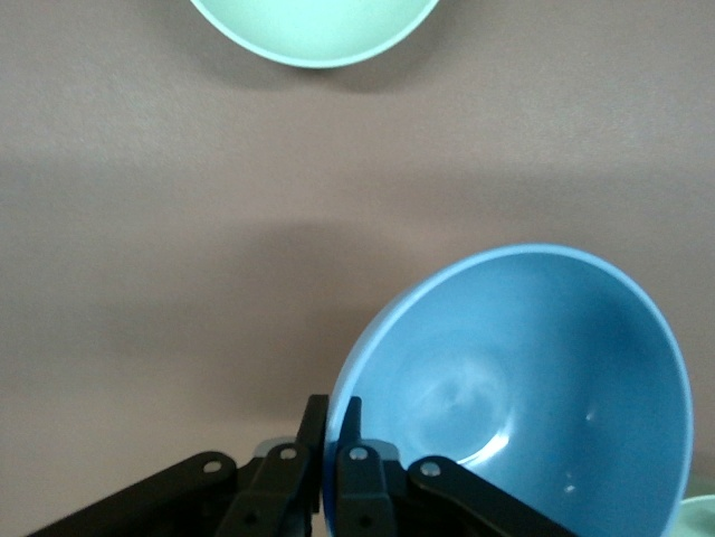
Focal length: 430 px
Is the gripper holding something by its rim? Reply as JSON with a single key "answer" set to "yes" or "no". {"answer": "yes"}
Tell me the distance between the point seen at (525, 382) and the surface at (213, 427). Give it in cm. Straight-line distance, the point seen at (525, 382) to the surface at (213, 427): 21.4 cm.
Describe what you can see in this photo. A black gripper is holding a blue bowl by its rim above a plain grey-beige surface. Part of a pale green bowl shows at the top edge, and a bit of another pale green item shows at the lower right. Soft shadows fall across the surface.
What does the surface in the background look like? Plain, smooth and greyish-beige
